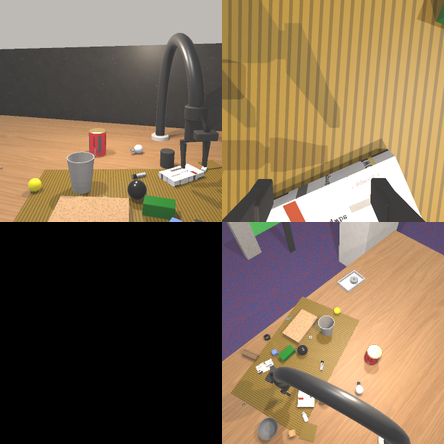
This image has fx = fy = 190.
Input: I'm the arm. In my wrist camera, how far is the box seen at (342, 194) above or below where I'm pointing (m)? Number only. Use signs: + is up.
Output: -0.028
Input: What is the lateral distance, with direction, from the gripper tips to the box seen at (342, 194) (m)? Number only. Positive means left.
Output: -0.018
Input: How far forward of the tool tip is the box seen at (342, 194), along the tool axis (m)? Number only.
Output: 0.044
